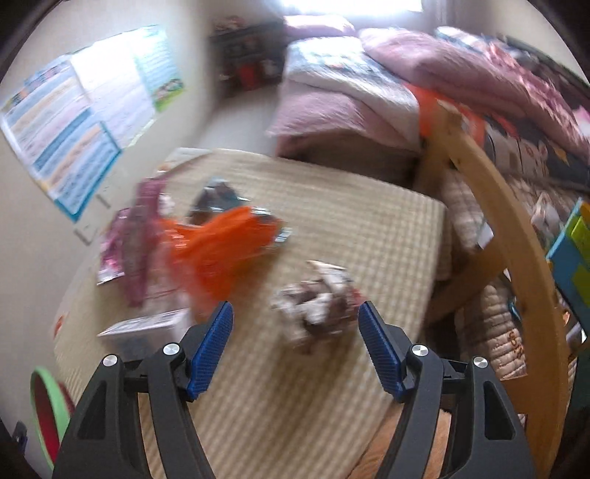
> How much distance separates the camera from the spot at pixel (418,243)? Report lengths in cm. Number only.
21.6
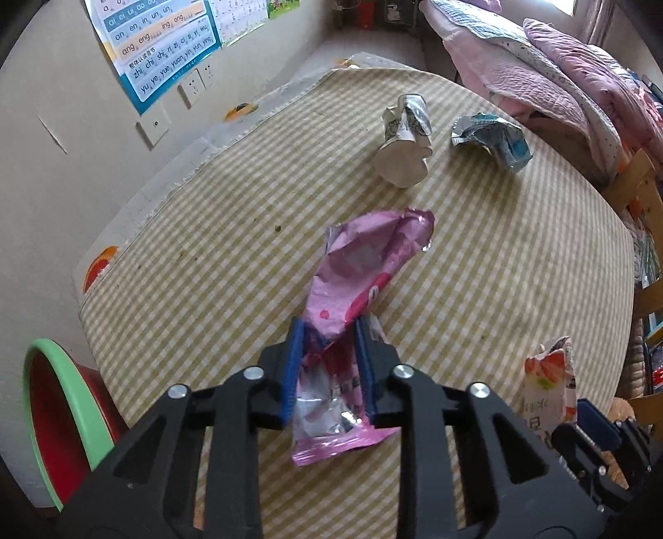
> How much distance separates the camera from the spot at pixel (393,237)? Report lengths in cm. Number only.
12.5
